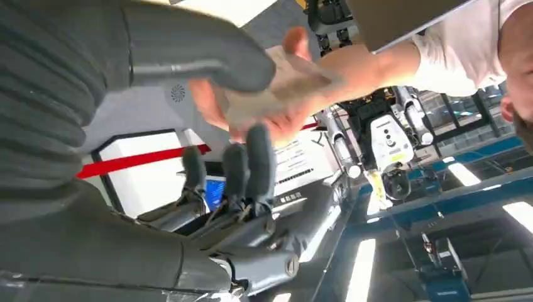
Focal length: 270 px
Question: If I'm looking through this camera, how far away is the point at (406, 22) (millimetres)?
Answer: 210 millimetres

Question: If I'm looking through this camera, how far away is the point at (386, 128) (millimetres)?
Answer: 1859 millimetres

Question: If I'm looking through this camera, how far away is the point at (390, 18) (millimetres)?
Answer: 216 millimetres

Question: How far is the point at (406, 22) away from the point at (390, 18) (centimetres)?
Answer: 1.3 centimetres

